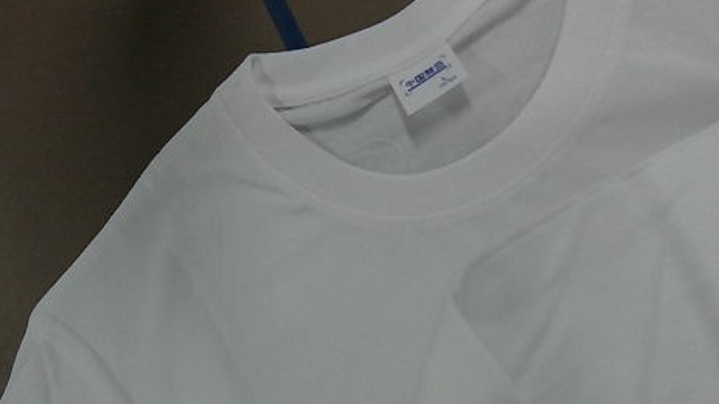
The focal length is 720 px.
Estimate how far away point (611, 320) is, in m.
0.298
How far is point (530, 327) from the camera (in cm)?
30.6
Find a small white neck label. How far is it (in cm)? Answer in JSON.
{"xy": [435, 72], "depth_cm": 32.9}
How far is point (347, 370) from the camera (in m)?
0.340
